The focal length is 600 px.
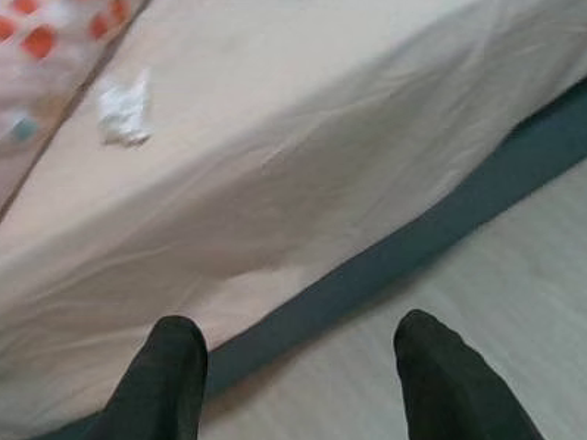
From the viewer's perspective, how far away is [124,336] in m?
0.609

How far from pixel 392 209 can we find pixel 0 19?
1.479 ft

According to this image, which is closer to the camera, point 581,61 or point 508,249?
point 581,61

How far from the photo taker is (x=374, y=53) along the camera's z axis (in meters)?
0.613

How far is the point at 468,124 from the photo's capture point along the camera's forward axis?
0.716m

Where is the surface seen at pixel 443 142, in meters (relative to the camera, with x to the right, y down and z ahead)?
(0.167, -0.086, 0.711)

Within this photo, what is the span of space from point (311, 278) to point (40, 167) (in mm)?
328

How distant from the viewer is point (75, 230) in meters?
0.524

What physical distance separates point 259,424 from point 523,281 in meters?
0.442

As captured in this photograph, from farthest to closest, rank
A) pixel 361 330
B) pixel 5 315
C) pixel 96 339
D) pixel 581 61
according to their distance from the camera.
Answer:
pixel 361 330
pixel 581 61
pixel 96 339
pixel 5 315

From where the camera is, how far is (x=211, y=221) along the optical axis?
59.1 centimetres

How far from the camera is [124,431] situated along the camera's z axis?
68mm

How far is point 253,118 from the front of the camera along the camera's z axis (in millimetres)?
575

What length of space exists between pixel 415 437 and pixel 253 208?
0.524m

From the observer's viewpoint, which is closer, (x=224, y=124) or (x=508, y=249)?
(x=224, y=124)

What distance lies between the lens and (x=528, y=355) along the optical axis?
848 millimetres

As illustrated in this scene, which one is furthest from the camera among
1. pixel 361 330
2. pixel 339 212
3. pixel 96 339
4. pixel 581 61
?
pixel 361 330

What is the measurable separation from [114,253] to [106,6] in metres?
0.254

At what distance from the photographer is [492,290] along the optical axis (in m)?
0.921

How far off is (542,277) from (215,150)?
59.0cm

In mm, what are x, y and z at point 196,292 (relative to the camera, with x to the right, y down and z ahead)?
(-105, 78, 639)

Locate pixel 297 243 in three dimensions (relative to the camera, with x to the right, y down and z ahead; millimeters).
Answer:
(3, 28, 681)

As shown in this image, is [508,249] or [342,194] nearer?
[342,194]
